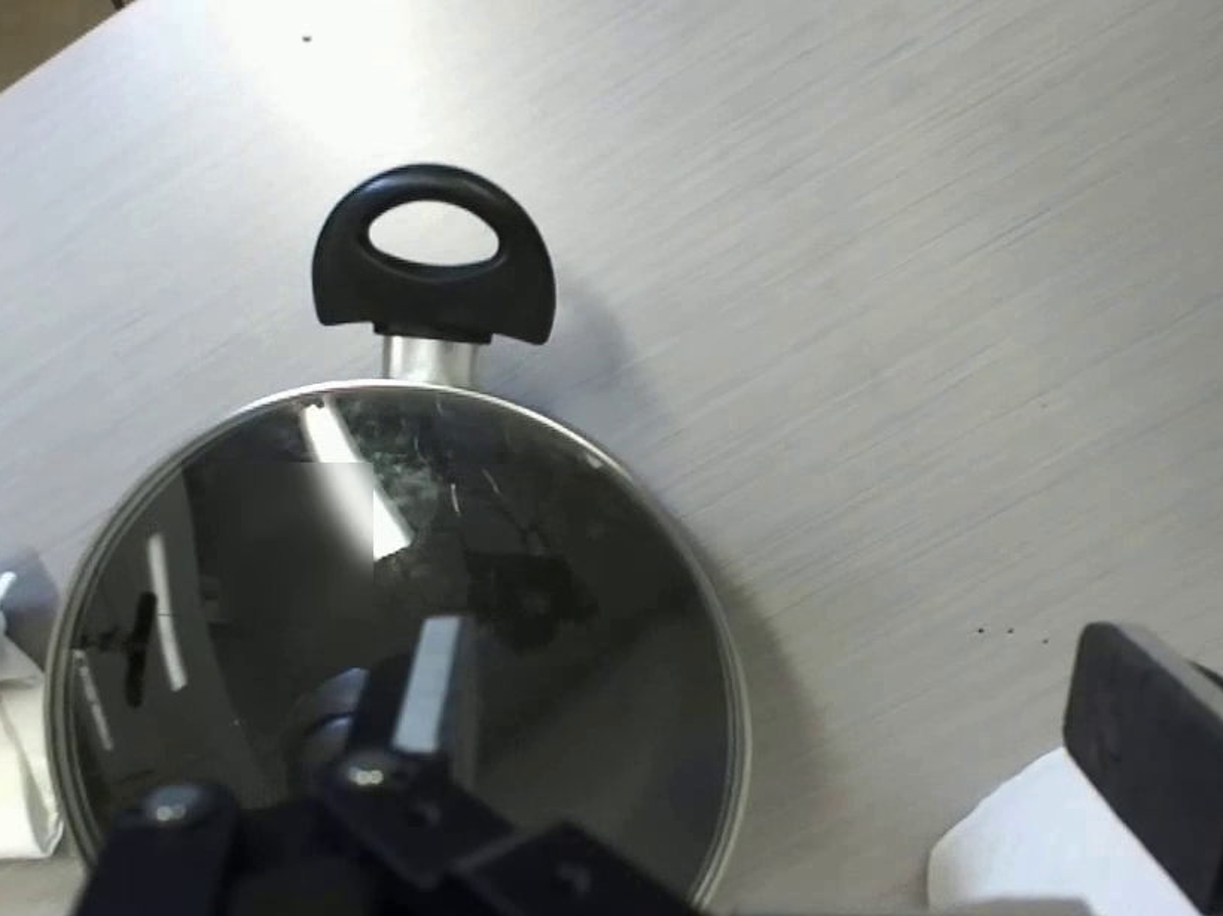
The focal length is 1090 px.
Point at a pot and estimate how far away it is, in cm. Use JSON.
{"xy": [380, 503], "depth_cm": 36.8}
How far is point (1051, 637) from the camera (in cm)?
46.4
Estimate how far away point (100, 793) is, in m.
0.39
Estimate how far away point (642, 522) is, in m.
0.36
